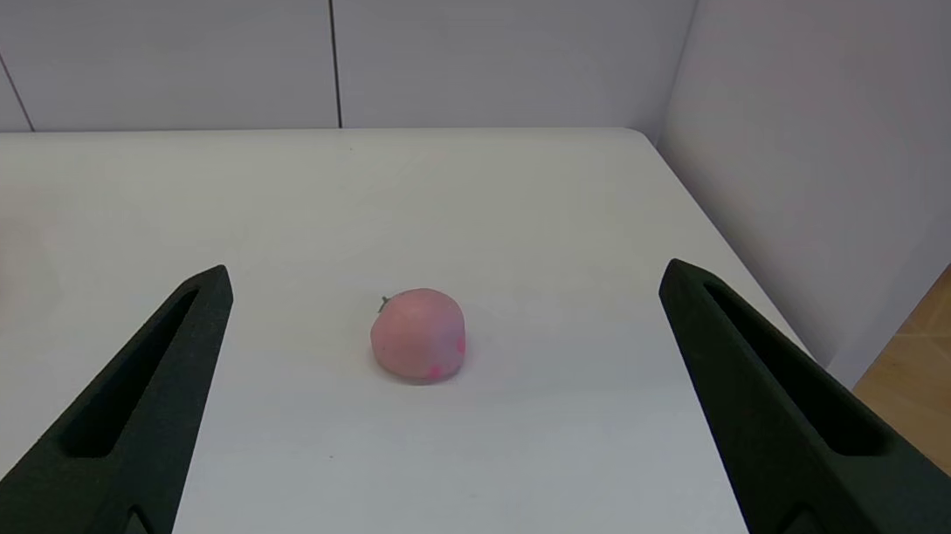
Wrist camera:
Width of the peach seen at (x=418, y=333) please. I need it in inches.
2.4 inches.
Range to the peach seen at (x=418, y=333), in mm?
338 millimetres.
